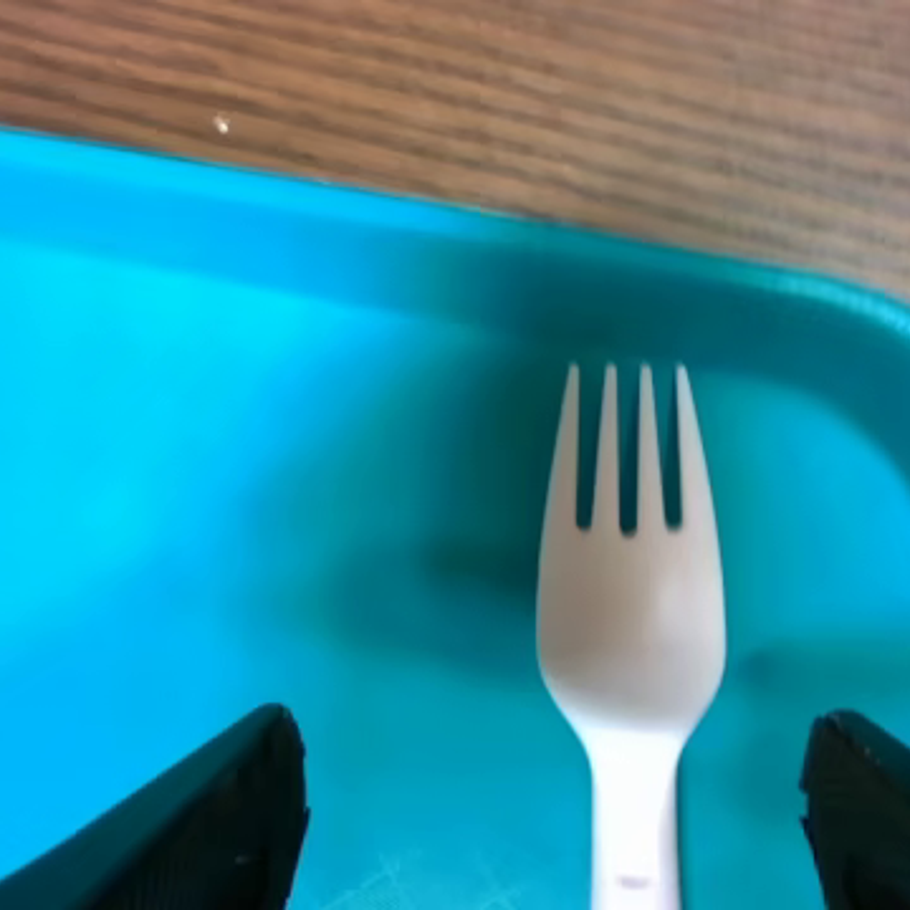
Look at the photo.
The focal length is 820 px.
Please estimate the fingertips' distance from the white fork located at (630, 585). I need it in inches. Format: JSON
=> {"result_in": 1.1}
